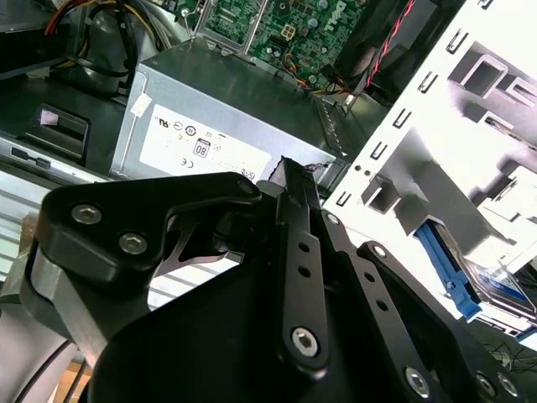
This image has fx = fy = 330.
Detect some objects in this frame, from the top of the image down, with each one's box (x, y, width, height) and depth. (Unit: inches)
green circuit board: [151, 0, 216, 89]; 11.8 in
silver power supply unit: [112, 41, 247, 149]; 7.9 in

